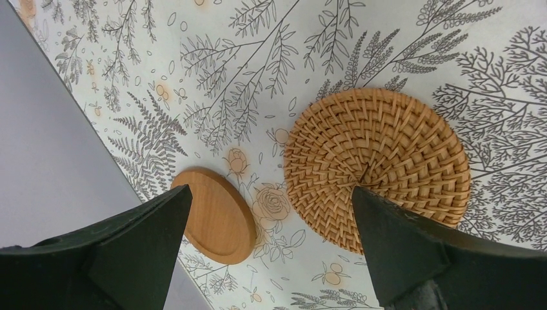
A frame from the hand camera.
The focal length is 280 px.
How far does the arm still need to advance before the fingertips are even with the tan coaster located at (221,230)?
1.9 cm
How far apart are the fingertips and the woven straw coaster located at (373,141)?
5.9 cm
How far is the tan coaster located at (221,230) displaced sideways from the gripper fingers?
Left 4.2 cm
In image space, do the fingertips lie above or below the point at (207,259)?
Above
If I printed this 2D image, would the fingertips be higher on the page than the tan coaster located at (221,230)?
Yes
